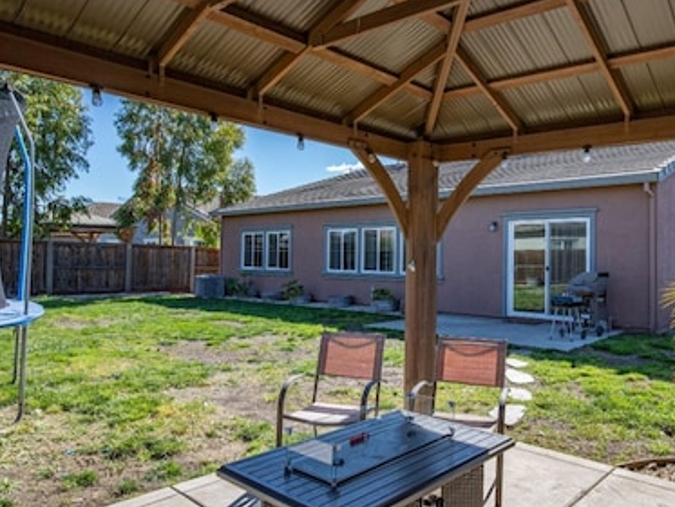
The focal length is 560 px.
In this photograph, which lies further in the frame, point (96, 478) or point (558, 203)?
point (558, 203)

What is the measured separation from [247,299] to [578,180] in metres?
10.1

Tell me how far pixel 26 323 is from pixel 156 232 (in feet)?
76.7

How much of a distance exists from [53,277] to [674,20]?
1744cm

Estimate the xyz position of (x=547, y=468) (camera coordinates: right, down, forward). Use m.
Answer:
(1.46, 1.49, 3.75)

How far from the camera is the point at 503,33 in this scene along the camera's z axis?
3774 millimetres

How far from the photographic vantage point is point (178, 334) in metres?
9.98

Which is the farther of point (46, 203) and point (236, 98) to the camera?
point (46, 203)

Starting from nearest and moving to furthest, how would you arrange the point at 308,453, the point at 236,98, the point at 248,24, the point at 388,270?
the point at 308,453, the point at 248,24, the point at 236,98, the point at 388,270

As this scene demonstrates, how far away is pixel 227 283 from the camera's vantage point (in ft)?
57.9

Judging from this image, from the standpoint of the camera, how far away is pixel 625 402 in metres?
5.31

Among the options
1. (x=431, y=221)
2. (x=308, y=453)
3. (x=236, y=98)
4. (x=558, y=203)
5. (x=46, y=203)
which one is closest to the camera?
(x=308, y=453)

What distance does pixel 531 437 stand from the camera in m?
4.52

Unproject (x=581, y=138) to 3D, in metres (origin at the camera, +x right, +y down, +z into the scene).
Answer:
(1.96, -0.92, 4.31)

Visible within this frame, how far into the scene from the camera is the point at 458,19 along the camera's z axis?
357cm

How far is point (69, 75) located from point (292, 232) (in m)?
13.5

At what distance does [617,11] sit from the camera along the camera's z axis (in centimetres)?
328

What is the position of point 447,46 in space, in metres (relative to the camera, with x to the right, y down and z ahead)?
(0.78, -1.44, 3.86)

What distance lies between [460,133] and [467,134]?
69mm

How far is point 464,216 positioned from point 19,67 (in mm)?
10527

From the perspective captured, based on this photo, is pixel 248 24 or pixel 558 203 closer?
pixel 248 24

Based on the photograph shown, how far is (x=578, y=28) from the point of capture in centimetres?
350

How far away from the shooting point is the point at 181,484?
3.69 m
